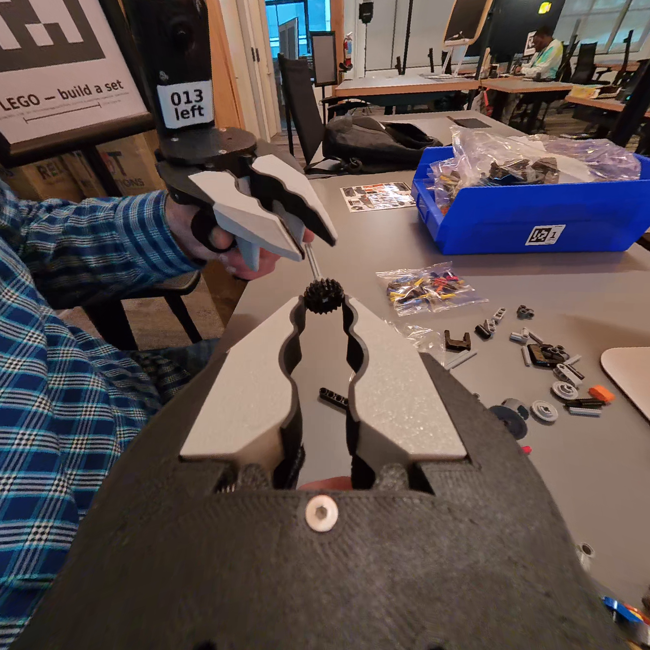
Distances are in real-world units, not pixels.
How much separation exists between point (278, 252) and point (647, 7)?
8374 millimetres

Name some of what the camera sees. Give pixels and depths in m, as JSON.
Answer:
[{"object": "small parts bag", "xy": [429, 286], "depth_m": 0.349}, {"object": "thin grey axle", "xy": [312, 262], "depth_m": 0.196}, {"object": "small black gear", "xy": [323, 297], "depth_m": 0.137}]

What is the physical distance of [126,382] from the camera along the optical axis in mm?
276

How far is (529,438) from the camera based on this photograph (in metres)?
0.219

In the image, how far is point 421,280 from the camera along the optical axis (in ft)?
1.186

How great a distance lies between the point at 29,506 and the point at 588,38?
8327 millimetres

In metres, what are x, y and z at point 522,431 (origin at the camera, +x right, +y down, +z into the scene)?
(0.149, 0.080, 0.205)

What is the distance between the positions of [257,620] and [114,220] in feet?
1.129

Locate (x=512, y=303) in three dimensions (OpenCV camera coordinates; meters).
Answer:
(0.230, -0.026, 0.335)

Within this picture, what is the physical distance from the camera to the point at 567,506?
0.608 feet

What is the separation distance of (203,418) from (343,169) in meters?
0.820

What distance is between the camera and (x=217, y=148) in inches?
7.99

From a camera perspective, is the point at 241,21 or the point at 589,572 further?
the point at 241,21

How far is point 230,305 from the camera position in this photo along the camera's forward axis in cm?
87.3

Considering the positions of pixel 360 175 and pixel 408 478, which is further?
pixel 360 175

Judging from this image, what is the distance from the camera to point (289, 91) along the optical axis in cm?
85.8

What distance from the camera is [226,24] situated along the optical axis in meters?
3.421

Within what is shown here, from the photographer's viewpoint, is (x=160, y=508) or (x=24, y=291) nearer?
(x=160, y=508)
